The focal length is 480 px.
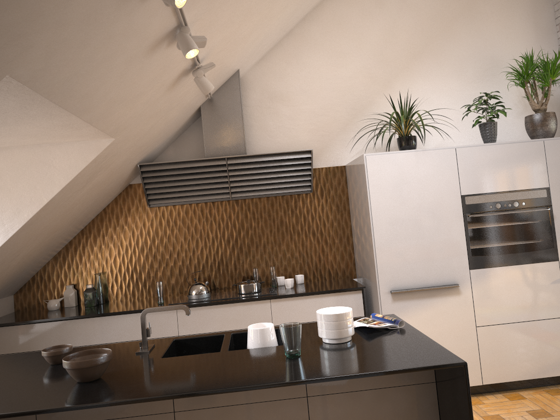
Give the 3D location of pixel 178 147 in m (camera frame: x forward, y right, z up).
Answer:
(4.59, -0.97, 0.39)

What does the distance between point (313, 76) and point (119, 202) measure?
2195 millimetres

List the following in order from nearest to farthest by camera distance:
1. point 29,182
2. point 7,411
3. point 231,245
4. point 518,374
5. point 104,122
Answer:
point 7,411 < point 104,122 < point 29,182 < point 518,374 < point 231,245

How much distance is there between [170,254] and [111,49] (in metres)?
2.55

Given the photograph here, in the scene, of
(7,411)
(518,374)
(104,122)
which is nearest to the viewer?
(7,411)

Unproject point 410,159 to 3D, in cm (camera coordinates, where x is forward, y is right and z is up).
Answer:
(390, 105, 24)

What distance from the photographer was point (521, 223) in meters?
3.91

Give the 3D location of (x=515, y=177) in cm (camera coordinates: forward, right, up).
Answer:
(393, 192, 10)

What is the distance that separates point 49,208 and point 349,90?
2.86 metres

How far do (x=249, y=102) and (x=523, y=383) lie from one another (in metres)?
3.37

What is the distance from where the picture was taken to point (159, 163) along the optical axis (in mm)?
4206

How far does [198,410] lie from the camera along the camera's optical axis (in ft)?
7.13

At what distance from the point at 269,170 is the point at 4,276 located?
2.31m

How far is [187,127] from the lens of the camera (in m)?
4.56

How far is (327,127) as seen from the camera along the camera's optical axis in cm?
468

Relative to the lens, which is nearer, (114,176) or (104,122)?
(104,122)

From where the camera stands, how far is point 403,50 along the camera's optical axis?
4.77 metres

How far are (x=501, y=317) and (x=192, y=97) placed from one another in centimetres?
304

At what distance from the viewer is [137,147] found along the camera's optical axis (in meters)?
3.85

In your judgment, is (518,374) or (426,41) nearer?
(518,374)

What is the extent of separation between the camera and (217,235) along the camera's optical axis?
179 inches

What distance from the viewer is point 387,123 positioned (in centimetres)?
447

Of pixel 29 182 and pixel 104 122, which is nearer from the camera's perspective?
pixel 104 122
